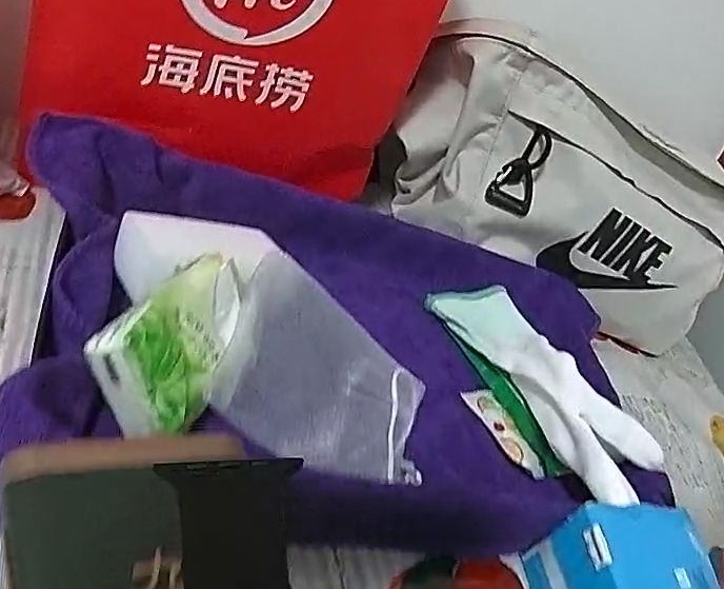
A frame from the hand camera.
nearer of the spot at pixel column 4, row 312 and the spot at pixel column 64, row 550 - The spot at pixel column 64, row 550
the spot at pixel column 95, row 246 / the spot at pixel column 4, row 312 distance - 5.5 cm
far object the spot at pixel column 287, row 263 vs the spot at pixel column 76, row 337 - The spot at pixel column 287, row 263
depth reading for the spot at pixel column 652, row 417 - 46.7 cm
the spot at pixel column 95, row 246 distance from lens - 28.4 cm
